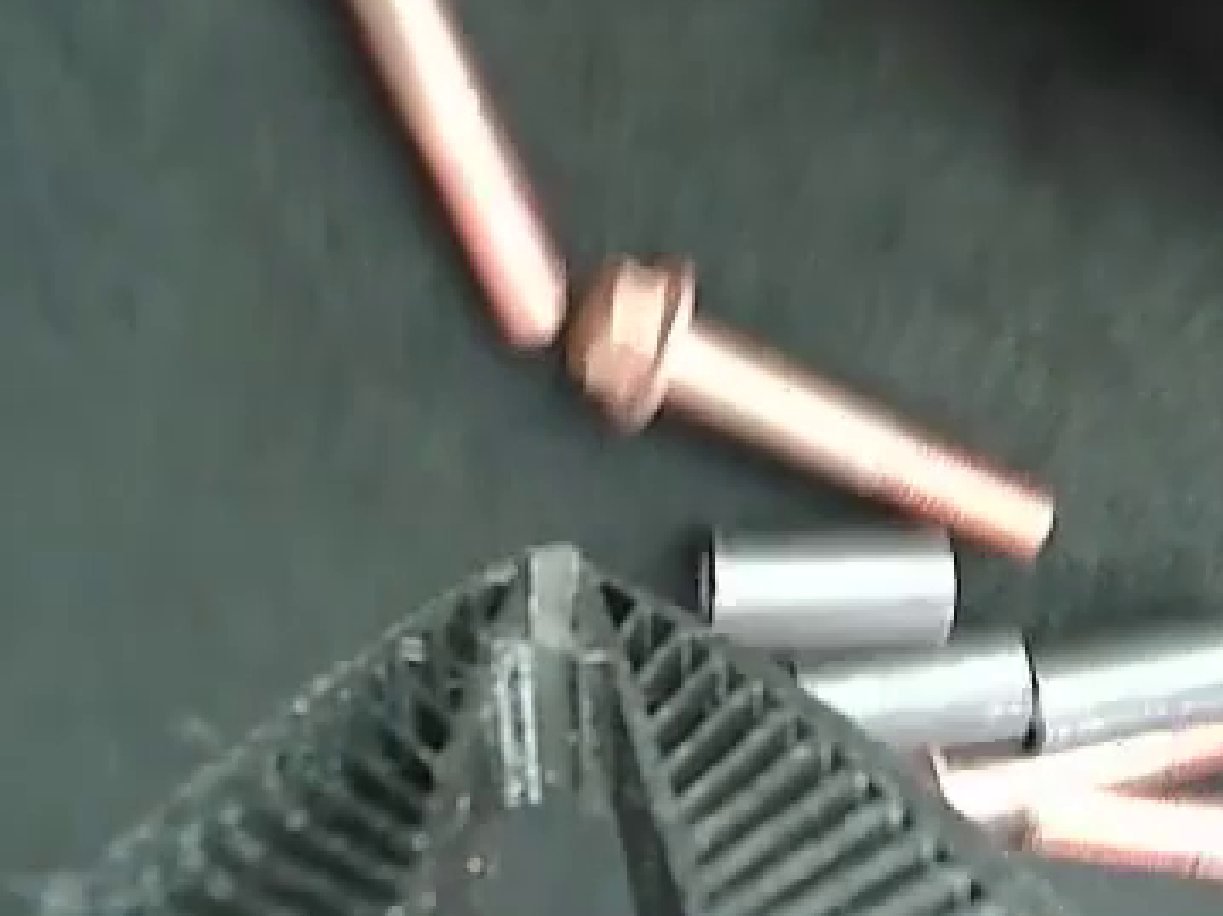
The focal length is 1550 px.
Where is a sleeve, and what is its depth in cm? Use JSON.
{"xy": [829, 590], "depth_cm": 19.9}
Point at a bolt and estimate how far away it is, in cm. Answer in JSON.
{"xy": [805, 420], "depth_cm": 19.0}
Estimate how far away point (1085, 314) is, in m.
0.187
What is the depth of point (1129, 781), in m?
0.218
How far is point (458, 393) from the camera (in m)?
0.184
